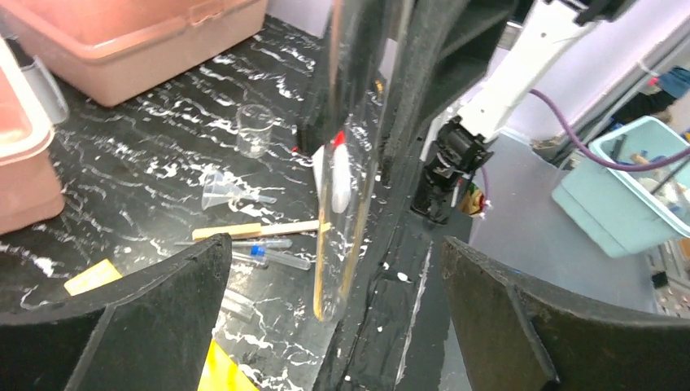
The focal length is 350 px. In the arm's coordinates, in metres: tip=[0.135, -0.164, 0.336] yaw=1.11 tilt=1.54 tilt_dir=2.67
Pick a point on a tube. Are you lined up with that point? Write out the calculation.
Tube: pixel (367, 28)
Where the gripper would land if it went straight down: (332, 240)
Offset right in the picture ~ -0.015 m (measured parallel to the ground, though from here the point appears right of the landing spot)
Offset up in the picture ~ 0.014 m
Picture right, in the arm's axes = (cos(yaw), sin(yaw)) = (cos(1.11), sin(1.11)) = (0.445, 0.896)
Picture up, in the arm's axes = (-sin(yaw), cos(yaw)) = (-0.896, 0.445)
Move = offset right * picture right + offset up * picture up = -0.015 * (0.445, 0.896) + 0.014 * (-0.896, 0.445) = (-0.019, -0.007) m
Goal = tip + move = (0.135, -0.164) + (-0.019, -0.007) = (0.116, -0.171) m
Length of the move = sqrt((-0.019)**2 + (-0.007)**2) = 0.02025 m
Lined up (within 0.02 m)? 0.02025 >= 0.02, so no
